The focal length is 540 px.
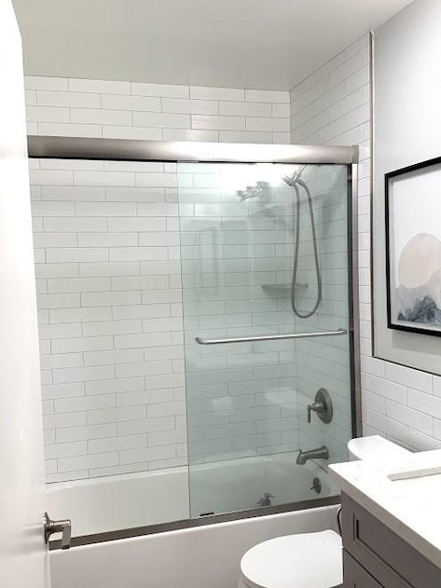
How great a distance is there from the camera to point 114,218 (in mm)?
3088

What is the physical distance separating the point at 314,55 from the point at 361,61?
29 centimetres

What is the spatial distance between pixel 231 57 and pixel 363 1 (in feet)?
2.49

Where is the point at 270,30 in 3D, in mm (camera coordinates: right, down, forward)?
(218, -1141, 2356)

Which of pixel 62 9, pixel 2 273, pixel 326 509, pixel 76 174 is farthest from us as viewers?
pixel 76 174

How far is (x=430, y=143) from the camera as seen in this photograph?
2.03 metres

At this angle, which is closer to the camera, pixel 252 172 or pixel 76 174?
pixel 252 172

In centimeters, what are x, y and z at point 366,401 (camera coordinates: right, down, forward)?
(69, 51, 254)

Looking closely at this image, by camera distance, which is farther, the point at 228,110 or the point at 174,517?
the point at 228,110

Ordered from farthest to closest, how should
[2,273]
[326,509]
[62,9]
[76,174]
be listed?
[76,174] → [326,509] → [62,9] → [2,273]

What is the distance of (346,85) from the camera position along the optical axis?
260 cm

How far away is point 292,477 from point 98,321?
4.47ft

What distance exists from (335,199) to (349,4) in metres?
0.81

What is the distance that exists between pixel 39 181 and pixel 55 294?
0.62m

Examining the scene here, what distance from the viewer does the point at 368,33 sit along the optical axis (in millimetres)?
2398

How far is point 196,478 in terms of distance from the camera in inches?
96.6

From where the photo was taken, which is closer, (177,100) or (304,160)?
(304,160)

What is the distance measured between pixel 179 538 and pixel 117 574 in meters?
0.28

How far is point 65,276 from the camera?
3033 millimetres

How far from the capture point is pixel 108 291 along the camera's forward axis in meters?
3.10

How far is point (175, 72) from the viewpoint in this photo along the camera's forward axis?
2875 mm

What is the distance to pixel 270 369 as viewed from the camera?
8.20ft

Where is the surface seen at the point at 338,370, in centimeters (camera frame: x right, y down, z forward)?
(57, 37, 258)
